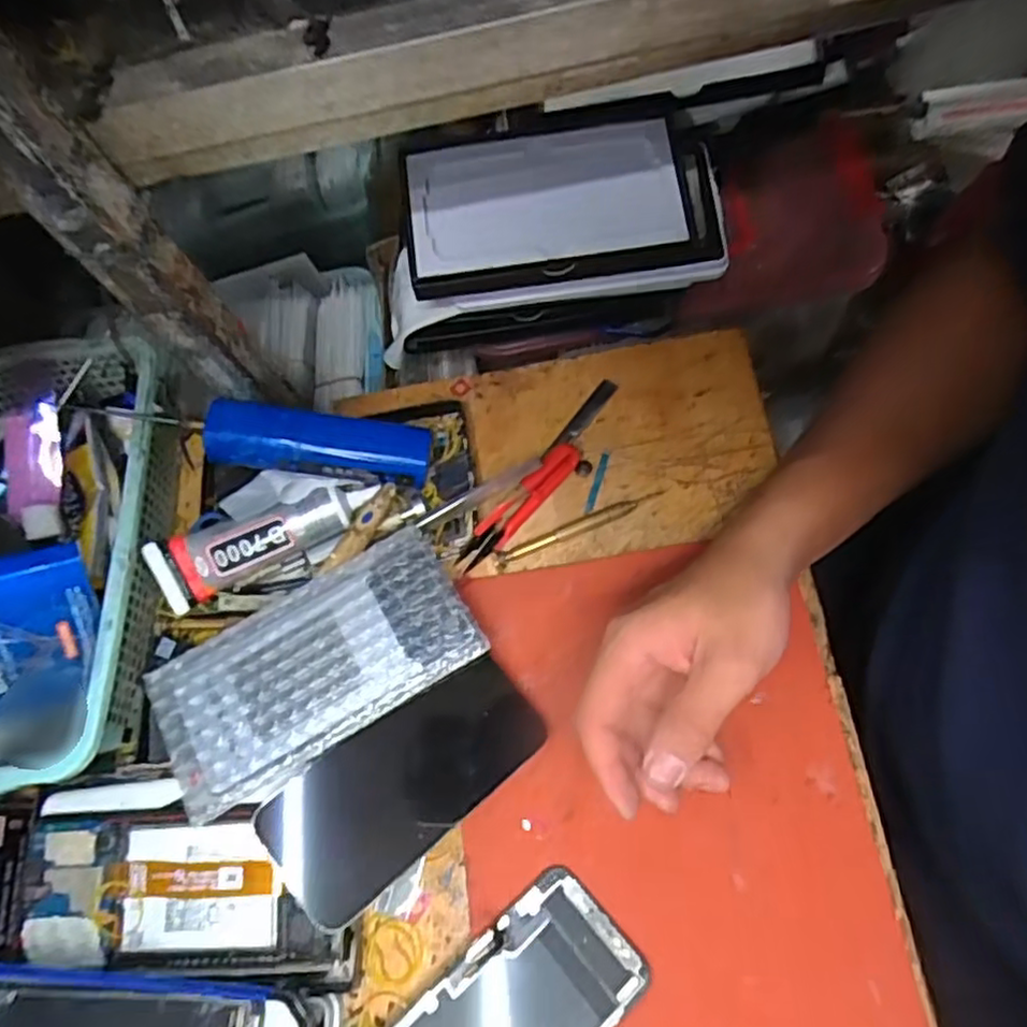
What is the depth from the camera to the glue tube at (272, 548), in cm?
44.5
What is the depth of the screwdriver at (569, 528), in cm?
44.3
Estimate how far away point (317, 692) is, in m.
0.394
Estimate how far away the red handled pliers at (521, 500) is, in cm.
44.5
